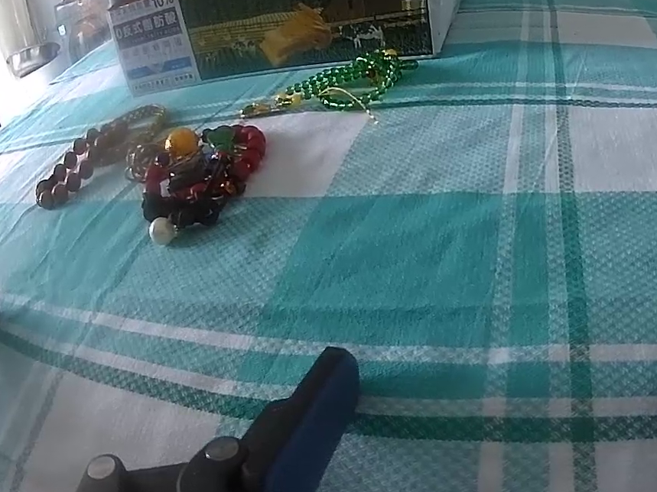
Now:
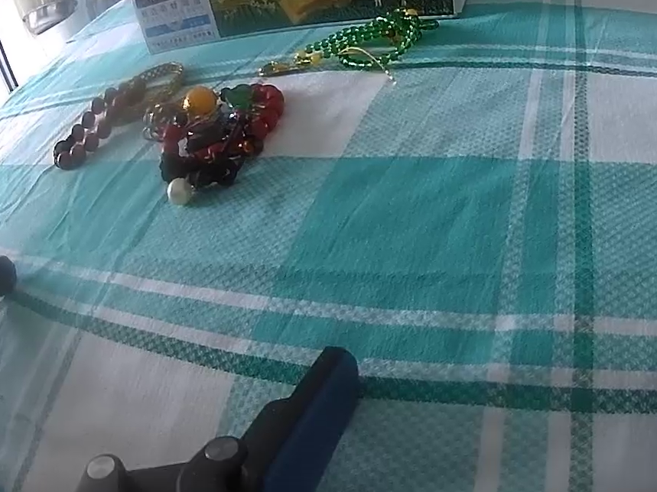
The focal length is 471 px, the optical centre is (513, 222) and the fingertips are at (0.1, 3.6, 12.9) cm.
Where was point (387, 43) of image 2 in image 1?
[367, 84]
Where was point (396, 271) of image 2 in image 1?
[384, 306]
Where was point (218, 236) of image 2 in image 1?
[202, 275]
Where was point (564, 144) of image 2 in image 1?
[548, 176]
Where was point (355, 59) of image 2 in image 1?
[336, 100]
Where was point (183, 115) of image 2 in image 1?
[165, 156]
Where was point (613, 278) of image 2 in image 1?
[606, 305]
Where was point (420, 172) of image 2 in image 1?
[405, 208]
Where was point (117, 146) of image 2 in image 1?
[99, 186]
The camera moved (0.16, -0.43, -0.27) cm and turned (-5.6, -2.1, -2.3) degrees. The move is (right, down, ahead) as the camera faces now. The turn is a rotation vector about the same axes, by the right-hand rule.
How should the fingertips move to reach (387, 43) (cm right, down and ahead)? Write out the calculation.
Match in image 1: (367, 84)
Lens distortion: too large to triangulate
Depth ≈ 24.9 cm
Right of the camera ≈ -7.2 cm
Down from the camera ≈ -10.2 cm
Offset = (right, down, depth) − fingertips = (-7.2, -10.2, 24.9) − (0.1, 3.6, 12.9) = (-7.3, -13.8, 12.0) cm
Is that point where the fingertips would close? no
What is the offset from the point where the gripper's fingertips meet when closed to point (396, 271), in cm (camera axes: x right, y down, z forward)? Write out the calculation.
Match in image 1: (384, 306)
Lens distortion: too large to triangulate
Depth ≈ 14.1 cm
Right of the camera = (x − centre x) × depth / focal length = (396 − 513) × 14.1 / 471 = -3.5 cm
Down from the camera = (y − centre y) × depth / focal length = (271 − 222) × 14.1 / 471 = 1.5 cm
Offset = (right, down, depth) − fingertips = (-3.5, 1.5, 14.1) − (0.1, 3.6, 12.9) = (-3.6, -2.1, 1.2) cm
Is that point where the fingertips would close? no
